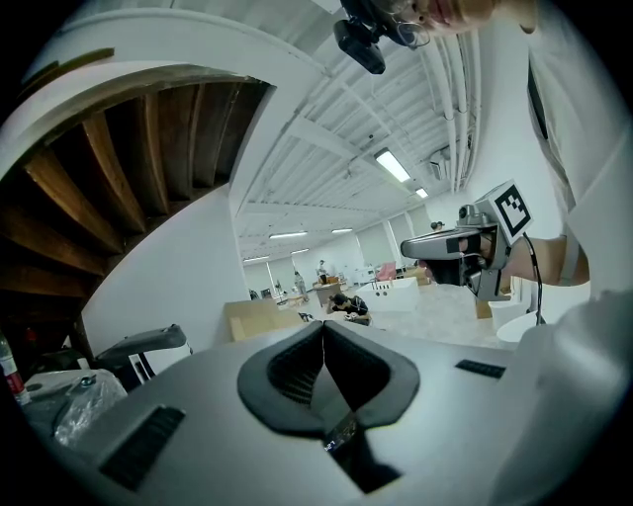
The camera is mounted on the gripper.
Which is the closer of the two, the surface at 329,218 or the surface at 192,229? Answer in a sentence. Looking at the surface at 329,218 and the surface at 192,229, what sits nearer the lens is the surface at 192,229.
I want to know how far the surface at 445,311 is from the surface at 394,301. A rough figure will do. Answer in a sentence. Measured point to point, the surface at 445,311 and the surface at 394,301 are 1.2 m apart.
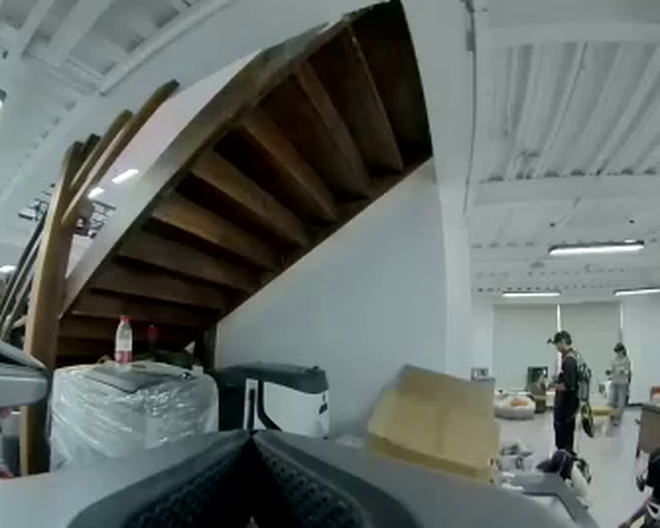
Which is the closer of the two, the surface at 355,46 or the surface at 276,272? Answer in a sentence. Looking at the surface at 355,46 and the surface at 276,272, what sits nearer the lens is the surface at 355,46.
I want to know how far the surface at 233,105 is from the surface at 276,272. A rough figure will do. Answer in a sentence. Measured point to point, the surface at 233,105 and the surface at 276,272 are 1.3 m apart.
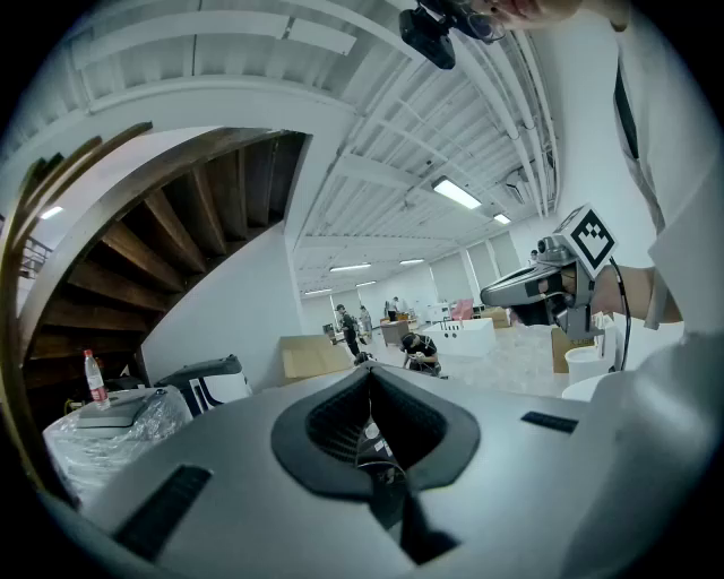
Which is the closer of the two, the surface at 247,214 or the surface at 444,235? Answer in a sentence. Looking at the surface at 247,214 and the surface at 444,235, what sits nearer the lens is the surface at 247,214.
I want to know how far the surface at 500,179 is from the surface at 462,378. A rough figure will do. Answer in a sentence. Measured point to point, the surface at 500,179 and the surface at 462,378 are 3.3 m apart.
